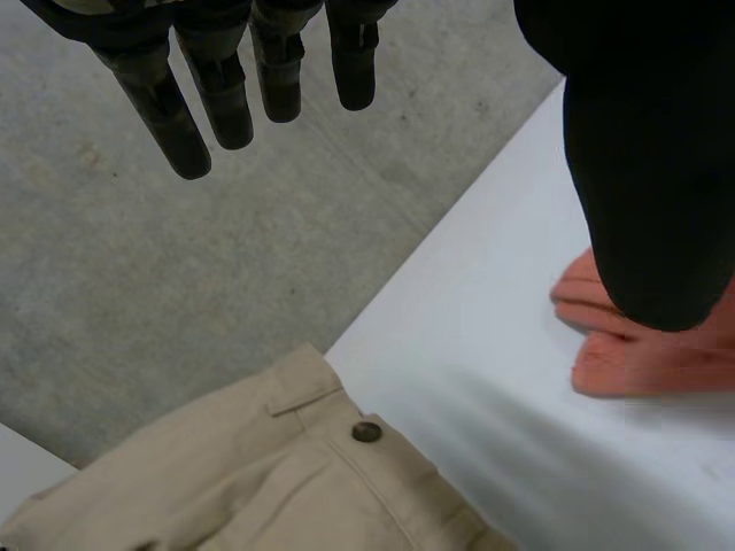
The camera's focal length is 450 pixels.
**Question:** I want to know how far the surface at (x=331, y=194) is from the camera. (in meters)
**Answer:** 0.663

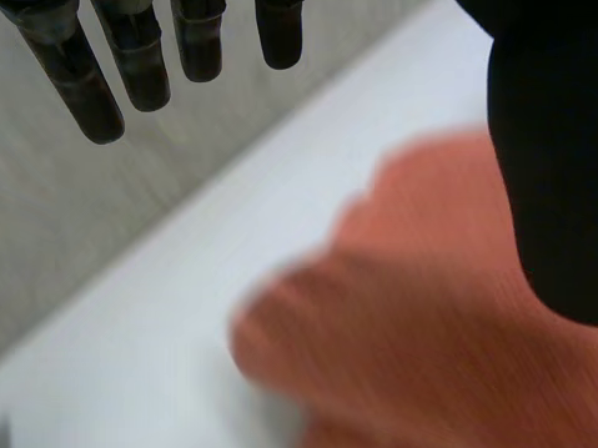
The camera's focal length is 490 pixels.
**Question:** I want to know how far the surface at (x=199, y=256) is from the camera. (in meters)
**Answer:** 0.475

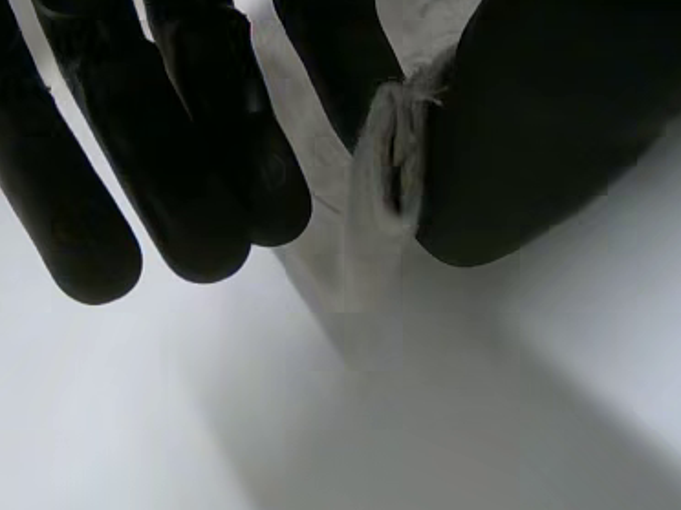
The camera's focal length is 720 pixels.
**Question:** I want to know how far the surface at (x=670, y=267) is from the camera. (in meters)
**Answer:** 0.197

